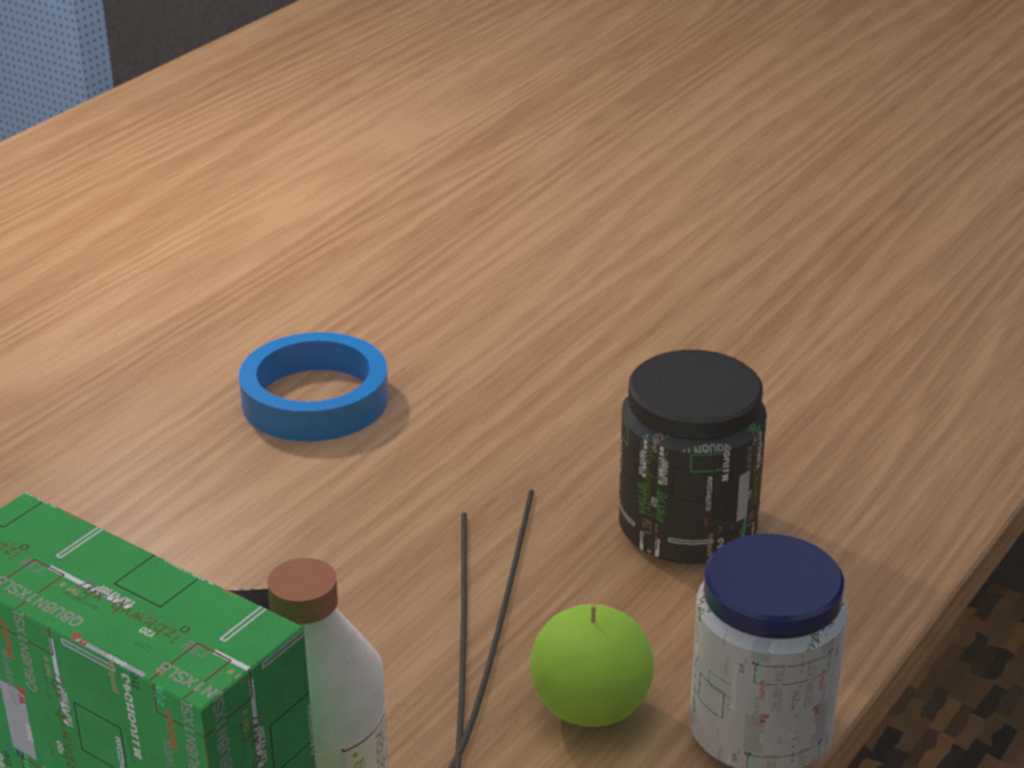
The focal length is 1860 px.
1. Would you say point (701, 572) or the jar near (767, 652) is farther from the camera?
Point (701, 572)
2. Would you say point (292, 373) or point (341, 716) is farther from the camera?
Point (292, 373)
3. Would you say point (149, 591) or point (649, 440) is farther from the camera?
Point (649, 440)
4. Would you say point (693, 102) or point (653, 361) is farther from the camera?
Point (693, 102)
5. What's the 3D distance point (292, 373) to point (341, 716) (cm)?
50.1 centimetres
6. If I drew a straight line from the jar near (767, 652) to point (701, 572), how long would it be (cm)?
19.2 centimetres
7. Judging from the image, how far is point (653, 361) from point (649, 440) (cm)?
5.8 centimetres
